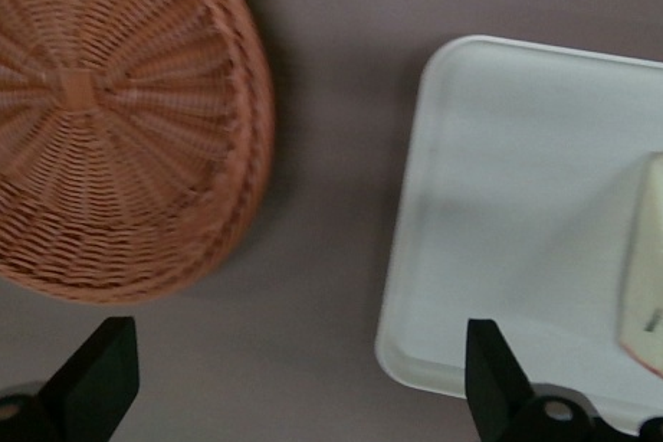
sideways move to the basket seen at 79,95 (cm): 17 to the left
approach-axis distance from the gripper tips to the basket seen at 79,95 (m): 0.24
